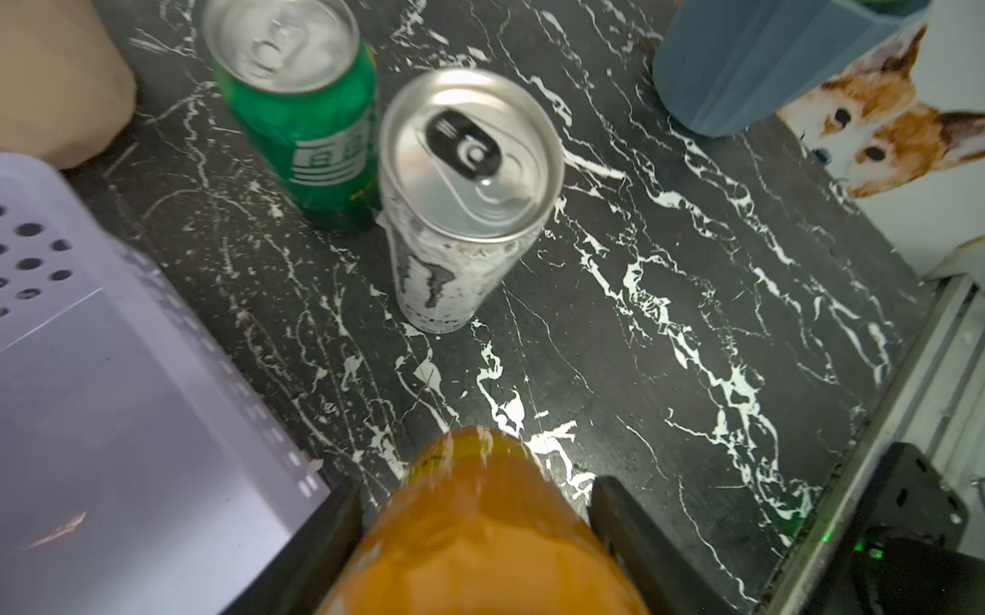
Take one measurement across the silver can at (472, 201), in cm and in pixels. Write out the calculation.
True span ~ 5.1 cm
Edges: (382, 201), (554, 201)
Apparent span = 554 - 382 = 172 px
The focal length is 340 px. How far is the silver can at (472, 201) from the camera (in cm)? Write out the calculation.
Distance from the camera = focal length * true span / apparent span = 340 * 5.1 / 172 = 10.1 cm
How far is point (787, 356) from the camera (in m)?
0.28
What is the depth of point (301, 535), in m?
0.07
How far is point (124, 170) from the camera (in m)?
0.21
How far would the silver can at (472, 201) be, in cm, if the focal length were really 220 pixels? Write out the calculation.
Distance from the camera = focal length * true span / apparent span = 220 * 5.1 / 172 = 6.5 cm
